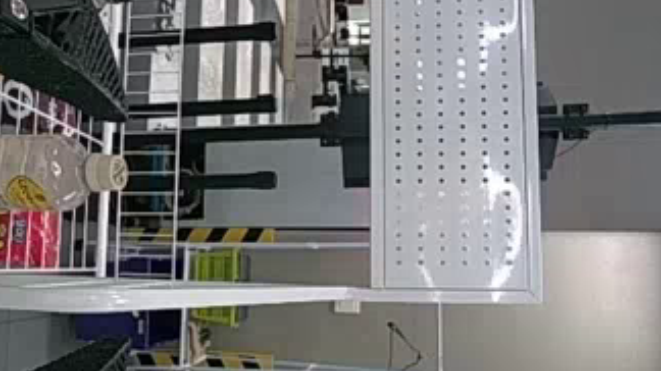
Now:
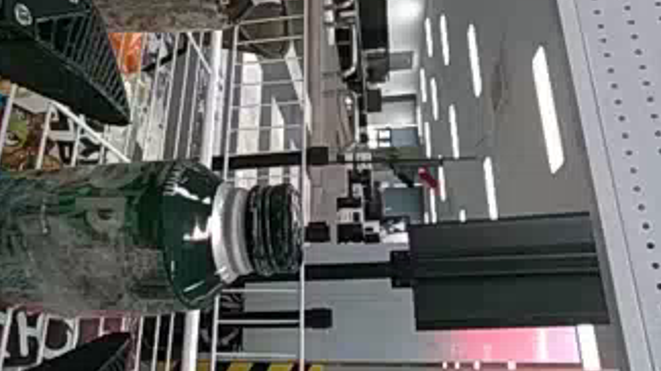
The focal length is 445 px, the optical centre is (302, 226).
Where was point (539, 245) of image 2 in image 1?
hidden
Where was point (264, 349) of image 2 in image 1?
[223, 211]
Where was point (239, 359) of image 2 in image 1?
[200, 225]
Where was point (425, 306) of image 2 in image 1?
[351, 164]
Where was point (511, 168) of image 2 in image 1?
hidden
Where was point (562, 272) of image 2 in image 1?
hidden
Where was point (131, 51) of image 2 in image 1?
out of view
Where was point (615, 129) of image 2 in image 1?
out of view
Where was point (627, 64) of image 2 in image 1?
out of view
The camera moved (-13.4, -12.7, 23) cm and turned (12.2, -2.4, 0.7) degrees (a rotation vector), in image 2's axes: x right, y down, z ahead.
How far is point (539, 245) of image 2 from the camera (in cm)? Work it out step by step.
Match in image 1: hidden, so can't triangulate
Depth by eye ~ 129.5 cm
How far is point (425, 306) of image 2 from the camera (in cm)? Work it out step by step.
Match in image 1: (351, 164)
Lens distortion: small
Corrected for the turn = (351, 164) rotated by (-12.2, 2.4, -0.7) degrees = (369, 258)
Shift in x = 369 - 425 = -56 px
Pixels from centre = 369 - 302 = 67 px
Depth = (focal length * move right - pixels from centre * move ahead) / shift = (445 * (-13.4) - 67 * 23) / (-56) = (-5963 - 1541) / (-56) = -7504 / (-56) = 134.0 cm
